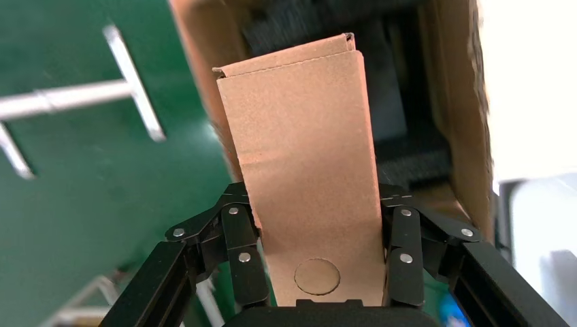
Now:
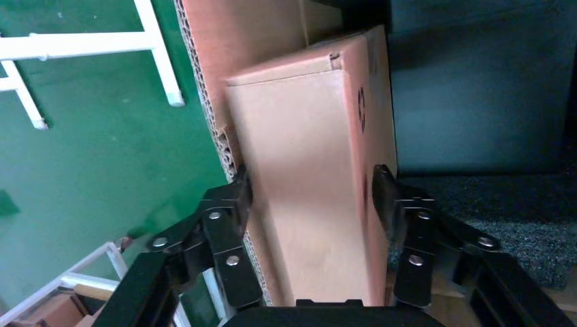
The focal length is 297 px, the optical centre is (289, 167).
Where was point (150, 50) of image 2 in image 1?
[130, 95]
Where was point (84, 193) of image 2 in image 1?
[70, 235]
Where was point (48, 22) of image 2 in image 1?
[34, 79]
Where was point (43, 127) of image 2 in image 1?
[29, 174]
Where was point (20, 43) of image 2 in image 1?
[27, 100]
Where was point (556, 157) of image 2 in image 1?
[402, 131]
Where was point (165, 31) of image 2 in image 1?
[143, 79]
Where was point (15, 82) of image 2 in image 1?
[2, 137]
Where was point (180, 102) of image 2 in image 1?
[162, 136]
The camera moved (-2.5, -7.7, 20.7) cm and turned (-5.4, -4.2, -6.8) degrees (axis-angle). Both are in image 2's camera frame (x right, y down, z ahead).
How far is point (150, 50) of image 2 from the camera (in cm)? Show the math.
Match in image 1: (130, 95)
Lens distortion: small
Without the rotation = (130, 95) rotated by (5.4, 4.2, 6.8) degrees = (164, 51)
Disparity in x = 164 - 150 = 14 px
Pixels from centre = 164 - 289 = -125 px
Depth = (focal length * move right - pixels from centre * move ahead) / disparity = (297 * (-2.5) - (-125) * 20.7) / 14 = (-742.5 - (-2587.5)) / 14 = 1845 / 14 = 131.8 cm
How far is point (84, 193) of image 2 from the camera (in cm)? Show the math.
Match in image 1: (70, 235)
Lens distortion: small
Without the rotation = (70, 235) rotated by (5.4, 4.2, 6.8) degrees = (100, 180)
Disparity in x = 100 - 84 = 16 px
Pixels from centre = 100 - 289 = -189 px
Depth = (focal length * move right - pixels from centre * move ahead) / disparity = (297 * (-2.5) - (-189) * 20.7) / 16 = (-742.5 - (-3912.3)) / 16 = 3169.8 / 16 = 198.1 cm
